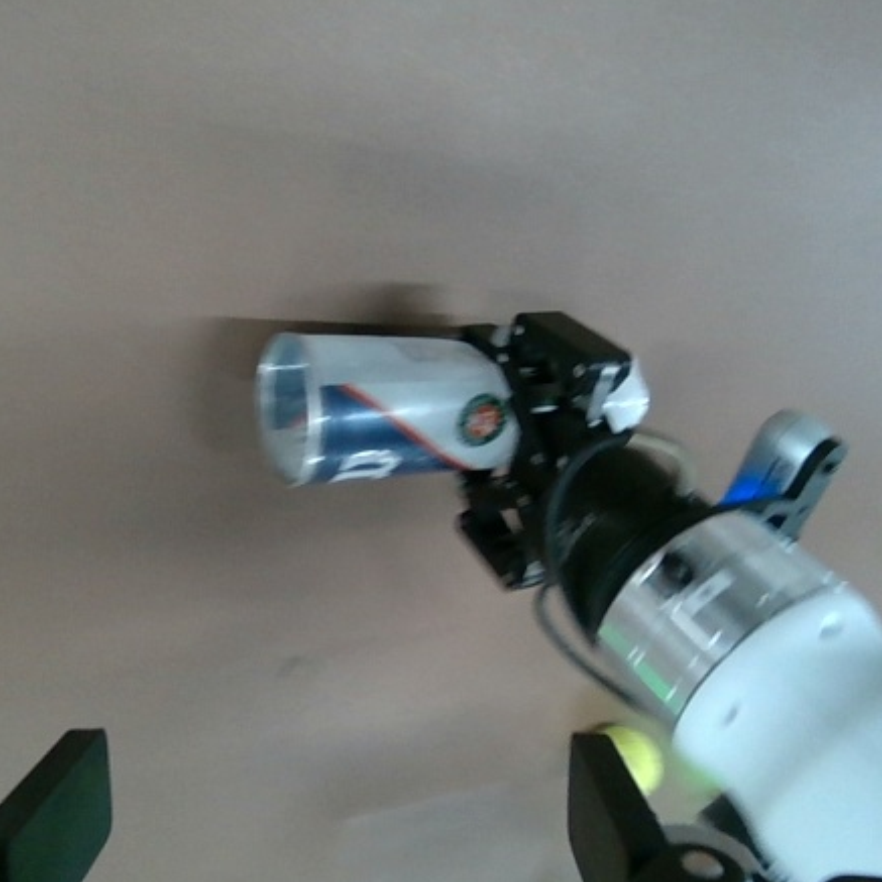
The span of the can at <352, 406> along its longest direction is 12 cm.
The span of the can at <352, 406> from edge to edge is 7 cm.
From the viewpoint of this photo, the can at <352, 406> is 35 cm away.
